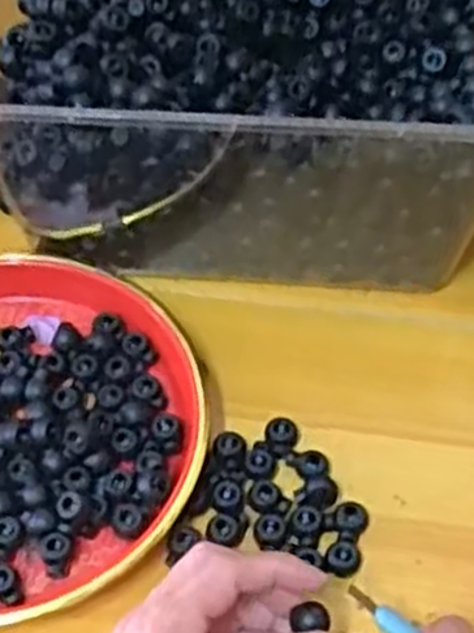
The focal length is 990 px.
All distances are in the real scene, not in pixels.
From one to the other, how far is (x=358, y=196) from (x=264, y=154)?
0.182ft

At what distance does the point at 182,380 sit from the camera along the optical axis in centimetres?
53.9

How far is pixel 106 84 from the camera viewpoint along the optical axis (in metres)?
0.520

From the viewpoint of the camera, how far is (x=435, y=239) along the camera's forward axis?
542 millimetres

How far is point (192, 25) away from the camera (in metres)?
0.574

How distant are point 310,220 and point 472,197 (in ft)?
0.272

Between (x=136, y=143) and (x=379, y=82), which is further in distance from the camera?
(x=379, y=82)

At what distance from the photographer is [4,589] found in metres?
0.468

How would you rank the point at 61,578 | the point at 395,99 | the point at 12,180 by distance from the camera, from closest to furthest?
1. the point at 61,578
2. the point at 12,180
3. the point at 395,99

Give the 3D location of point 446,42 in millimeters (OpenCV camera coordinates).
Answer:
(121, -158, 592)

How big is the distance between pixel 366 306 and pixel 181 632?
248 millimetres

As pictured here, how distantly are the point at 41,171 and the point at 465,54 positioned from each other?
251 millimetres

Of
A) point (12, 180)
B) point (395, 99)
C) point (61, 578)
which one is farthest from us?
point (395, 99)

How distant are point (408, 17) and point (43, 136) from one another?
242 mm

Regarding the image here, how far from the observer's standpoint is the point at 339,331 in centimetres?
56.9

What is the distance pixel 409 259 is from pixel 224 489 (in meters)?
0.167

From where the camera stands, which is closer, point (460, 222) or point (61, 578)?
point (61, 578)

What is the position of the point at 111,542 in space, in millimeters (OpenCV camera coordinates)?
(-63, 113, 490)

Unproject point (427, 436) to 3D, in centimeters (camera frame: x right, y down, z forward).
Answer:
(10.2, 6.5, 53.4)

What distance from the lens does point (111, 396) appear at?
0.528m

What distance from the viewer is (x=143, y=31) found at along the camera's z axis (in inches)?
21.85

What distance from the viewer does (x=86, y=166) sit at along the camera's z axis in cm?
51.1

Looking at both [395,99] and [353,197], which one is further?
[395,99]
